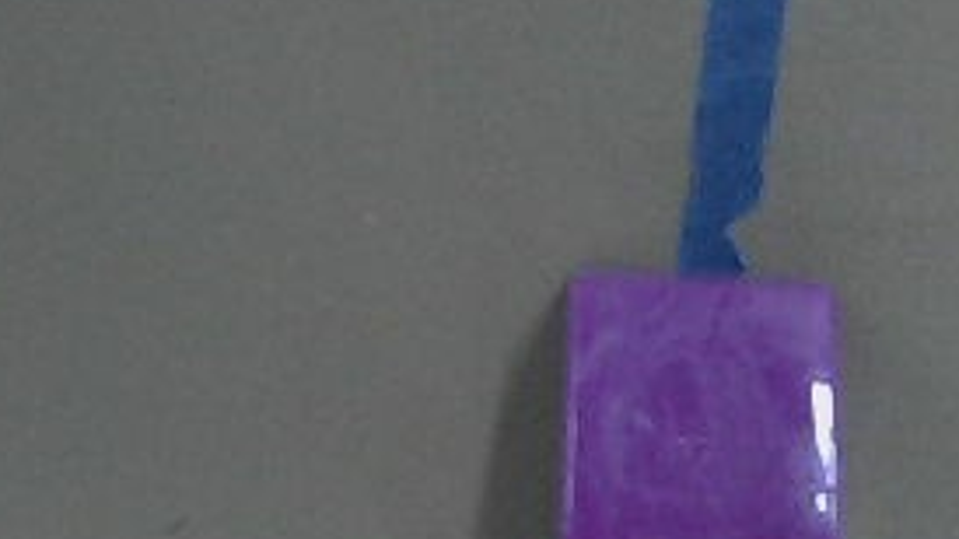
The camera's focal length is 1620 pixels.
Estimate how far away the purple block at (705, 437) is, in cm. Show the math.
Real size ≈ 3.0 cm
Edge pixels: (568, 437), (831, 437)
Size in the image = 831 - 568 = 263 px
Distance = focal length × real size / size in the image = 1620 × 3.0 / 263 = 18.5 cm
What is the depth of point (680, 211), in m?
0.207
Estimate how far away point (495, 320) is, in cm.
20.8
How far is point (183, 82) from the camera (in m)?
0.207
